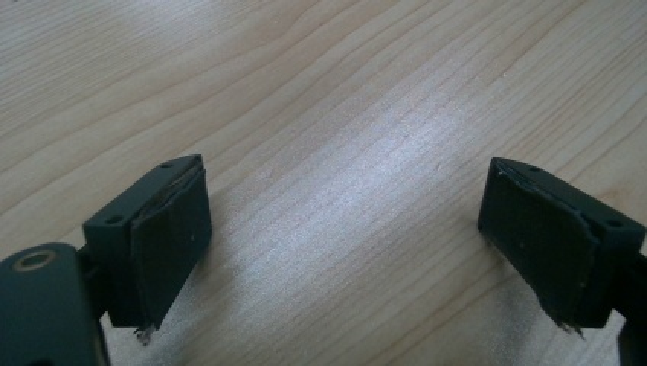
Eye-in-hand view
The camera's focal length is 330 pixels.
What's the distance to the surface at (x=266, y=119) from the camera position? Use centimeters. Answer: I'd estimate 11.7 centimeters.
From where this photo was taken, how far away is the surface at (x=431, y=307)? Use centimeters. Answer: Approximately 9.3 centimeters.
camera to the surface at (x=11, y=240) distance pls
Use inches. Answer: 3.9 inches.
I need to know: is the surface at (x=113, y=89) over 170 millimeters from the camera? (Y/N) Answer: N
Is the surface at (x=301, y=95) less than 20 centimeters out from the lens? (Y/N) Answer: Y
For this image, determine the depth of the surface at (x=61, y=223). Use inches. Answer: Close to 4.0 inches.
